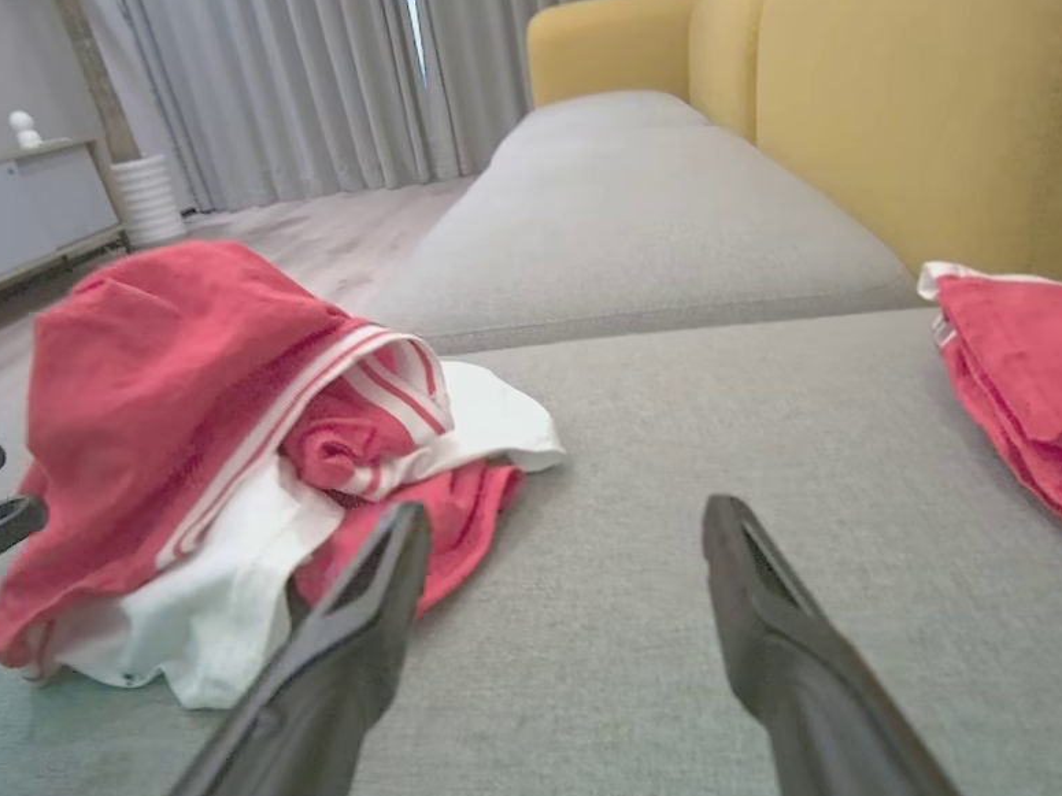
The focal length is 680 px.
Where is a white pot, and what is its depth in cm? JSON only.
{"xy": [150, 176], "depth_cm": 291.3}
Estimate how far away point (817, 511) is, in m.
0.251
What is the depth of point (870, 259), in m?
0.613
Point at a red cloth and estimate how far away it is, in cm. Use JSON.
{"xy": [199, 365], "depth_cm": 22.7}
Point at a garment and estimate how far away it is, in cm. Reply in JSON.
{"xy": [192, 628], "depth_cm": 21.7}
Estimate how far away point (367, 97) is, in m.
3.343
